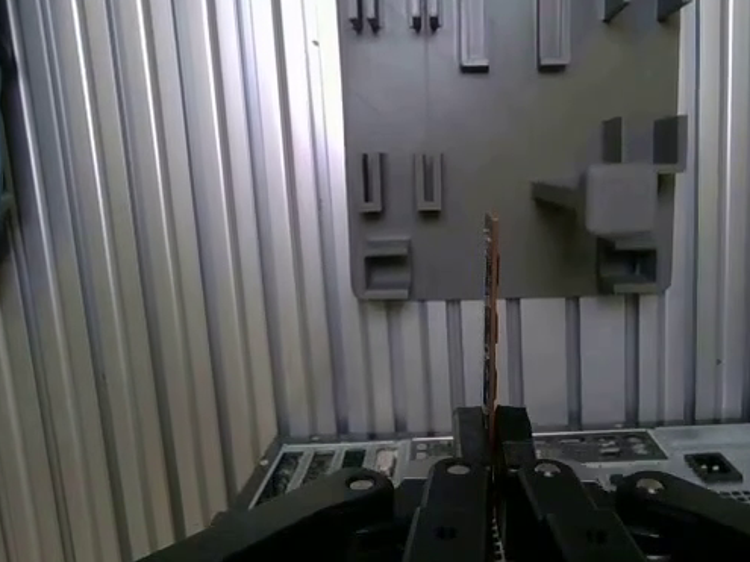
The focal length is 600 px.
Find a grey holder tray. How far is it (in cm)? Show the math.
Location: (509, 68)
Edge pixels: (346, 122), (681, 117)
Apparent size = sqrt((681 - 346)**2 + (122 - 117)**2) = 335 px
Physical size ~ 19.7 cm
Depth = focal length * physical size / apparent size = 600 * 19.7 / 335 = 35.3 cm
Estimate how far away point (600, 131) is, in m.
0.37
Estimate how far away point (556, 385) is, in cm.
40.2
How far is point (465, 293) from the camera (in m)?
0.39
